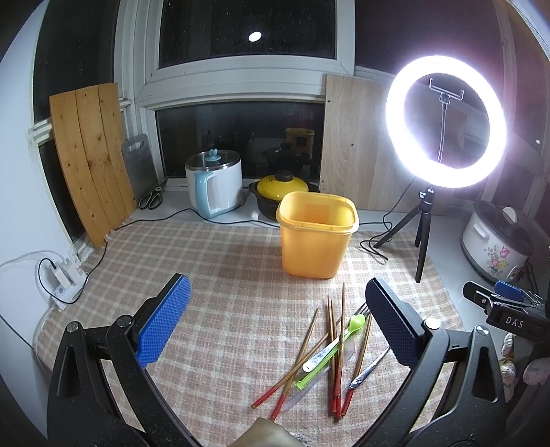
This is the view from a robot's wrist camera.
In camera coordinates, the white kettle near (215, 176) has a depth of 534 mm.
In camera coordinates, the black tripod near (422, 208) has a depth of 378 mm.
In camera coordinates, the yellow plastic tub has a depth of 362 mm.
